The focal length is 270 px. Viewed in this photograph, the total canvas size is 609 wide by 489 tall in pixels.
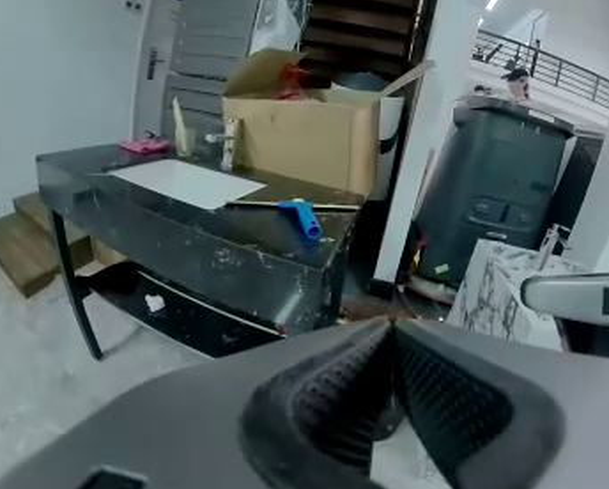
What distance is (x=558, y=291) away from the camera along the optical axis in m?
0.14

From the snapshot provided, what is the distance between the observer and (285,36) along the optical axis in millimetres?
1153

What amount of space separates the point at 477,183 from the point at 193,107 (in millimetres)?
1417

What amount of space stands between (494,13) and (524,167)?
216.99 inches

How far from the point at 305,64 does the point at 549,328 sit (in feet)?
10.13

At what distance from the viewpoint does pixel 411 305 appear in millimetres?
1232

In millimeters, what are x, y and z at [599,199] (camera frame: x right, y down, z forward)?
(1162, -124, 648)

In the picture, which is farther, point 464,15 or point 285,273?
point 464,15

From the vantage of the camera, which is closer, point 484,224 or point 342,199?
point 342,199

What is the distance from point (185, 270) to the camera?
1.908 feet

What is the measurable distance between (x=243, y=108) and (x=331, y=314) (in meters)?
0.84

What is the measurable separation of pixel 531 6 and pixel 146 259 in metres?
6.88

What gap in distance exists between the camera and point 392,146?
5.416 feet

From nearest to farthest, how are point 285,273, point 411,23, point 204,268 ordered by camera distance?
point 285,273, point 204,268, point 411,23

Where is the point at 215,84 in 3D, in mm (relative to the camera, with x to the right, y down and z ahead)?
(-468, -738, 1165)

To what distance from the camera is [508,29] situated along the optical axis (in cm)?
318.0

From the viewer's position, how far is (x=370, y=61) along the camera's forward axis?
2.28m

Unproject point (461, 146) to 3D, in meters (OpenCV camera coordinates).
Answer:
(0.687, -0.430, 0.991)

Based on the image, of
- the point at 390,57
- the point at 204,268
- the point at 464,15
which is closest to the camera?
the point at 204,268

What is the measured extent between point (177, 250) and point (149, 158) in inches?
21.82

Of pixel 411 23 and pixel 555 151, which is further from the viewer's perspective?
pixel 411 23

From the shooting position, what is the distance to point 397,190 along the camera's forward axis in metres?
1.03

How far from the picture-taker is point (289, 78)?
1148mm
